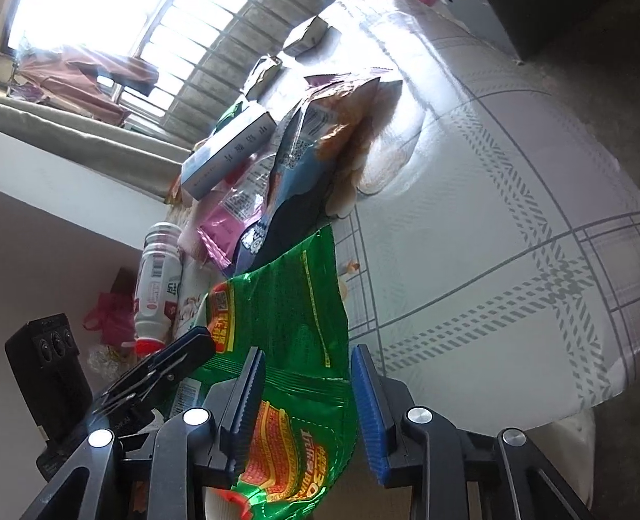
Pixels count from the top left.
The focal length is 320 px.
Input: Which of the spot at (447, 397) and the spot at (541, 443) is at the front, depth-wise?
Output: spot at (541, 443)
Input: How far back from the lens is the spot at (50, 267) (mm)? Just the number.
Output: 978
Input: Compute the depth of the spot at (97, 299) in camera coordinates. Report lengths in mm. Just the number.
Output: 1157
Input: Of the spot at (314, 179) and the spot at (169, 250), which is a longer way from the camera?
Output: spot at (169, 250)
Input: does the spot at (144, 220) sit further than 3000 millimeters away from the lens
(yes/no)
Output: No.
Input: distance from the spot at (447, 397) to the spot at (314, 179) (mm)? Just the number.
Output: 162
